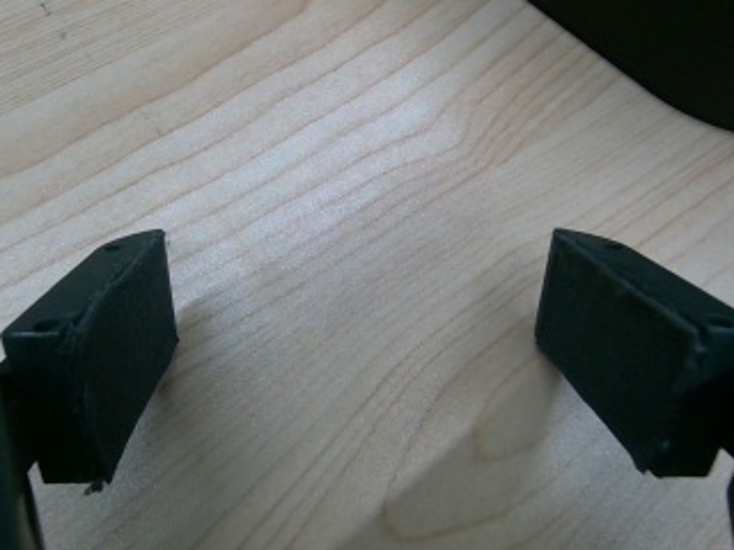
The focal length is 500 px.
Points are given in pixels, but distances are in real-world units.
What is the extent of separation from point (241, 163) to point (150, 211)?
2.4 centimetres

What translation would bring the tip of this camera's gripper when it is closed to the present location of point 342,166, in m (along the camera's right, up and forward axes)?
(-0.001, 0.021, 0.011)

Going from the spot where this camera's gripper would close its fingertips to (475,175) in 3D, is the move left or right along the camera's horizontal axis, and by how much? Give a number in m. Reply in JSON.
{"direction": "right", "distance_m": 0.030}

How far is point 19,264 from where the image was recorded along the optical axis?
101 millimetres

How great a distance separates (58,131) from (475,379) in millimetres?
113

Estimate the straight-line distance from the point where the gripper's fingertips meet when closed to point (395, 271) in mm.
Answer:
11

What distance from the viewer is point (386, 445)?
0.093 meters

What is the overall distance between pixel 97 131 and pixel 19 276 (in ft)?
0.133

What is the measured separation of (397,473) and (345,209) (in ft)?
0.186

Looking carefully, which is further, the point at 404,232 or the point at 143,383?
the point at 404,232

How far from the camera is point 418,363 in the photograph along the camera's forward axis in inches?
3.94

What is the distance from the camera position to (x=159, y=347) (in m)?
0.082

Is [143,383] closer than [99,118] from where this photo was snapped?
Yes

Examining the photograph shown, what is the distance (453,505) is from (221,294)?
60mm

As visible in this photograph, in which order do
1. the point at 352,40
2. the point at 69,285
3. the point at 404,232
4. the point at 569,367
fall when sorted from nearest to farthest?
the point at 69,285 < the point at 569,367 < the point at 404,232 < the point at 352,40

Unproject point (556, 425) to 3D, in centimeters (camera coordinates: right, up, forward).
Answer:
(3.6, -2.8, 9.8)

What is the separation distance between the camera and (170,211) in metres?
0.110

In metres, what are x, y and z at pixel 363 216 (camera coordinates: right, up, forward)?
(-0.001, 0.013, 0.113)

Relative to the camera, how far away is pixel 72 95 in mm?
122

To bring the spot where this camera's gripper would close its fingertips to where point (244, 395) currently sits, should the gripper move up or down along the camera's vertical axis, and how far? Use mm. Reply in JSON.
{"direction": "down", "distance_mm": 28}

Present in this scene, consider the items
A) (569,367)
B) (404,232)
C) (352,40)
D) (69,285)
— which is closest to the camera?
(69,285)

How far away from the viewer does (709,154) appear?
12.9 centimetres

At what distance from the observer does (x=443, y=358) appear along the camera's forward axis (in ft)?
0.331

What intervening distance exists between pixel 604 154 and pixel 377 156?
0.056 meters

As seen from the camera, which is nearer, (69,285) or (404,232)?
(69,285)

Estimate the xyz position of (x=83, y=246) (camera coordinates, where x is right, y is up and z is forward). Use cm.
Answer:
(-6.2, 0.6, 10.4)

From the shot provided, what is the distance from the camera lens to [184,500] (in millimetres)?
86
